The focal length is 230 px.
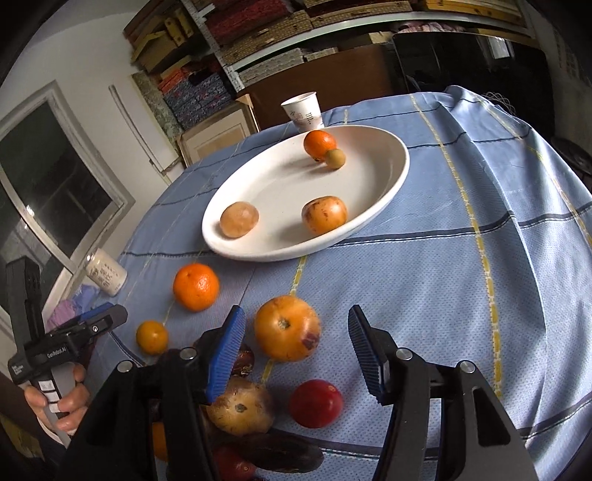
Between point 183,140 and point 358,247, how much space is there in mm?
1651

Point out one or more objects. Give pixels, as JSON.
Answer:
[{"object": "dark window", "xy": [55, 177]}]

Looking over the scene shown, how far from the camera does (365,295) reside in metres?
0.163

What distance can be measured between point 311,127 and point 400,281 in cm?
37.0

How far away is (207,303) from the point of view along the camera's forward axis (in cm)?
20.3

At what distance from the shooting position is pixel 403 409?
1.92 inches

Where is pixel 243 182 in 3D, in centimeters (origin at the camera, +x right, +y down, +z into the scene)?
(-8.3, -10.8, 33.3)

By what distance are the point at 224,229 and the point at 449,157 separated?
0.950ft

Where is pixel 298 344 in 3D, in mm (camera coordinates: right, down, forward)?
(0, 56, 130)

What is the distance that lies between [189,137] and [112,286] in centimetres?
137.8

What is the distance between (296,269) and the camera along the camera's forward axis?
8.11 inches

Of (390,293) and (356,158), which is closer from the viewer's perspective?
(390,293)

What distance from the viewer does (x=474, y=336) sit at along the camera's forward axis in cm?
10.6

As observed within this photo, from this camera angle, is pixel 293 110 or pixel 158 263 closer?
pixel 158 263

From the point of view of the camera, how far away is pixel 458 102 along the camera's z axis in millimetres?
286

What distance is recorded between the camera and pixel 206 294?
198mm

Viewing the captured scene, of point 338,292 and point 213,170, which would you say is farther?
point 213,170

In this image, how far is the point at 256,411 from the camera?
11.1cm
